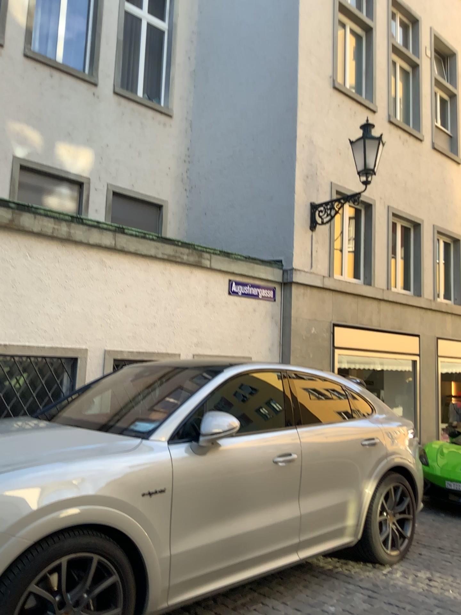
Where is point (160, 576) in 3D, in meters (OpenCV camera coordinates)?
(-0.36, 1.45, 2.69)

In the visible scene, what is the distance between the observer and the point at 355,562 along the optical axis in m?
4.17

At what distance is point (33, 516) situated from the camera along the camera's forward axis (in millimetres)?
2275

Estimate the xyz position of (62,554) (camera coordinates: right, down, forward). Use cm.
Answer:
(-76, 116, 233)

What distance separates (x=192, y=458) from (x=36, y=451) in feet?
2.78

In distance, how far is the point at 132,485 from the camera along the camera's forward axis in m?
2.63

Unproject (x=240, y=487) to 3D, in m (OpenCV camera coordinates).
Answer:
(0.07, 1.15, 3.15)

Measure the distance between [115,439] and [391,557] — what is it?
8.84ft

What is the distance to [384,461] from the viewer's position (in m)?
4.26

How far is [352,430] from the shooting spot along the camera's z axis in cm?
406

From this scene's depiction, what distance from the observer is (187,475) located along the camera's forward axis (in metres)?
2.88

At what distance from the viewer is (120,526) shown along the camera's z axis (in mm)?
2525

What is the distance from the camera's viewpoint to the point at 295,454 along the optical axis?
139 inches

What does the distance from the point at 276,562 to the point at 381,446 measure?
1.42m

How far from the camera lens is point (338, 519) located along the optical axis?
3.80 meters
